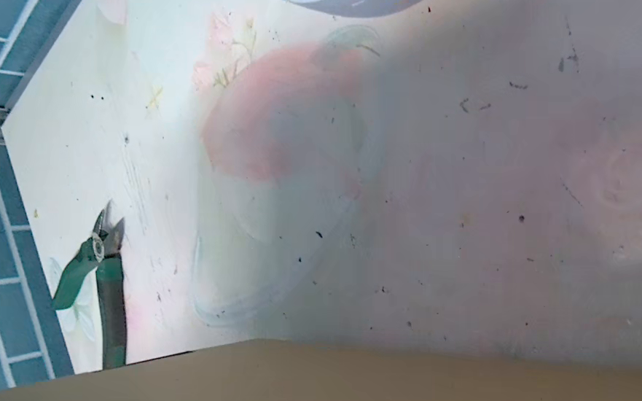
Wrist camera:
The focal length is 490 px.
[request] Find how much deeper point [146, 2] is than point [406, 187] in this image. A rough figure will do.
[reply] roughly 19 centimetres
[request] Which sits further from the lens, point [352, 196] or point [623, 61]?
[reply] point [352, 196]
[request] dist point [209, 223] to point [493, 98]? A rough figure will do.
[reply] roughly 27 centimetres
